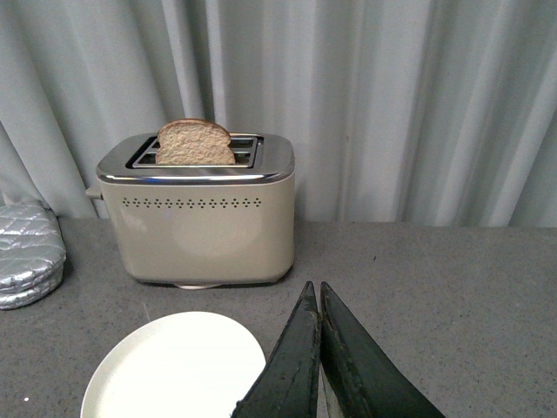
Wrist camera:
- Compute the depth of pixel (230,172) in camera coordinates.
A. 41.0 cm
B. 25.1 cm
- A
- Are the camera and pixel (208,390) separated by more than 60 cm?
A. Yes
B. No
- B
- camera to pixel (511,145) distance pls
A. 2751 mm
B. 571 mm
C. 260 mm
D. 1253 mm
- B
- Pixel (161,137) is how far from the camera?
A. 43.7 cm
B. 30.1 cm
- A
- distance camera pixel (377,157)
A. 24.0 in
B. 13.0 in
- A
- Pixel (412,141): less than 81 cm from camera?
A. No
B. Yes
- B
